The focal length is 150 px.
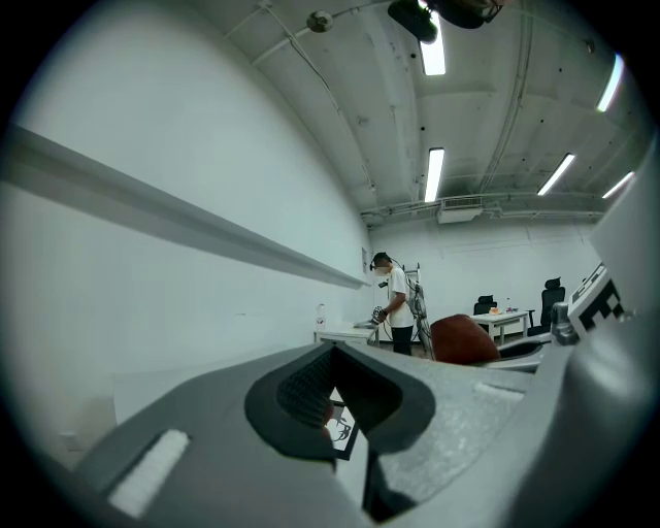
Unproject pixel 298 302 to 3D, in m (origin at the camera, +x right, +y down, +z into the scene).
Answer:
(-0.305, 0.349, 1.392)

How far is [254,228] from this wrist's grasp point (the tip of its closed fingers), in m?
0.912

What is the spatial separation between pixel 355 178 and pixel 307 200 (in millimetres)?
1419

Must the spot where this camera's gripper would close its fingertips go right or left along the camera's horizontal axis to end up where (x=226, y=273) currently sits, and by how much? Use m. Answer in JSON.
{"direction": "left", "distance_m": 0.627}

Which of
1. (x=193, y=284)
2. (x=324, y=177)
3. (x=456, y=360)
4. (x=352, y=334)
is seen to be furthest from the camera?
(x=324, y=177)

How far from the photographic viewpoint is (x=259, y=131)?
35.48 inches

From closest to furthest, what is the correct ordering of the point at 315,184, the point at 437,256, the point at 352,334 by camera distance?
1. the point at 352,334
2. the point at 315,184
3. the point at 437,256

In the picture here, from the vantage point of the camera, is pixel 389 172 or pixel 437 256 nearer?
pixel 389 172

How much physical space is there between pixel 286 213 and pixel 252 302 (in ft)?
2.262

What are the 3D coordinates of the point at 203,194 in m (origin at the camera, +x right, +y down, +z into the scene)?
(-0.611, -0.337, 0.582)

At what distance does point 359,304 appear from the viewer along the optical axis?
9.724ft

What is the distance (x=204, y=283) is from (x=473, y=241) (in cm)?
451.8

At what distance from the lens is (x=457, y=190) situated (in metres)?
2.674

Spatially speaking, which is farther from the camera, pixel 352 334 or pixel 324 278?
pixel 324 278

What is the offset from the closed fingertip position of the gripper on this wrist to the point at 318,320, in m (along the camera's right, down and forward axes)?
(-0.155, 0.548, 1.518)

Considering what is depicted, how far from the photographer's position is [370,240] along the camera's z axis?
3.899 meters

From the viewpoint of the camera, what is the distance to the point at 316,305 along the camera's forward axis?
1.643m

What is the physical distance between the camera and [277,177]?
108.0 cm

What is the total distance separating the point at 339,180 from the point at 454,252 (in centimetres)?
291.9

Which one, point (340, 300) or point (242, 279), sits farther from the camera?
point (340, 300)

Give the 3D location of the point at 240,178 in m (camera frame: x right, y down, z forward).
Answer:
(-0.541, -0.513, 0.781)

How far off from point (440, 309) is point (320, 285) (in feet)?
9.229

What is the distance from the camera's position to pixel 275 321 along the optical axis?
111.5 cm

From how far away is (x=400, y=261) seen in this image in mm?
3479

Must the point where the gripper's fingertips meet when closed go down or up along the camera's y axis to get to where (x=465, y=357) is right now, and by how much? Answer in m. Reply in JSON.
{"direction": "down", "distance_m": 0.050}

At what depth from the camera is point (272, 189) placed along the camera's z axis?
3.364 feet

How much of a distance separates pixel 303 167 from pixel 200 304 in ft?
4.855
